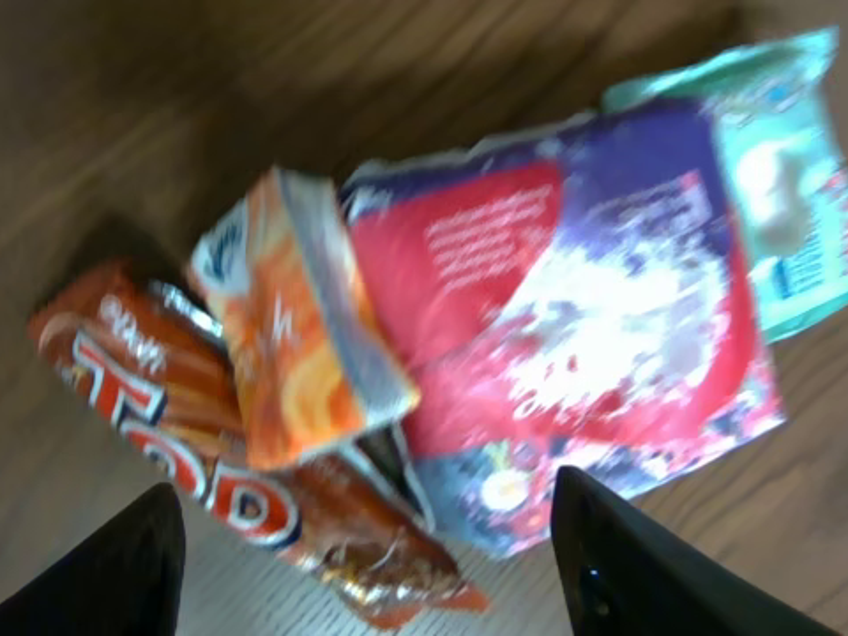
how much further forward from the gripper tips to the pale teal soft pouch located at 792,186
Approx. 142 millimetres.

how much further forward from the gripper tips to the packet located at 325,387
Approx. 57 millimetres.

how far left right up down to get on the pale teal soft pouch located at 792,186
163 millimetres right and 27 millimetres up.

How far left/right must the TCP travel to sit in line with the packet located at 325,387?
7 millimetres left.

